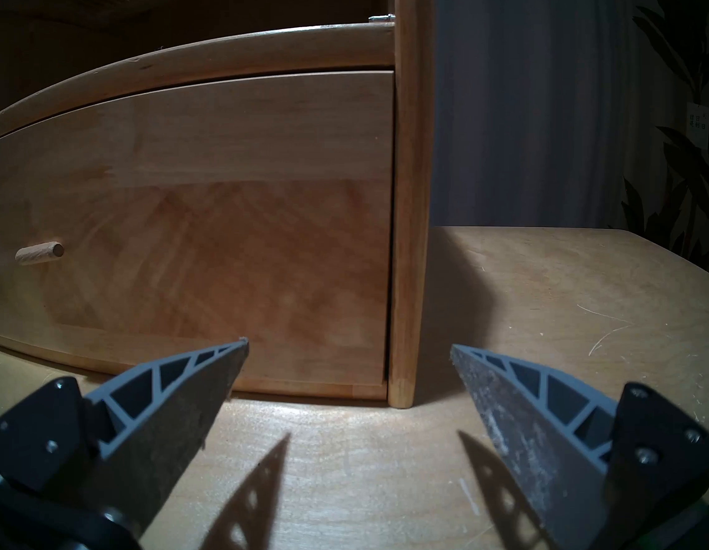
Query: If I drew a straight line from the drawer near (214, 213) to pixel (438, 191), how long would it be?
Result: 0.895 meters.
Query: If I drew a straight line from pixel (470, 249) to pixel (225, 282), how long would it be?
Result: 0.321 meters.
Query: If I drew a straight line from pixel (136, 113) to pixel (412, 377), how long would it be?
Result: 0.169 meters.
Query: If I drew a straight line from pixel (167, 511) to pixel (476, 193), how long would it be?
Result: 1.000 meters.
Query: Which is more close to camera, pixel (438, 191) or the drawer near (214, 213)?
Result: The drawer near (214, 213).
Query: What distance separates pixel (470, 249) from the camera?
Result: 0.379 meters.
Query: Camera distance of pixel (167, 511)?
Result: 0.103 meters.
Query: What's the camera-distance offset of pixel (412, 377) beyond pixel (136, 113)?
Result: 0.047 meters.
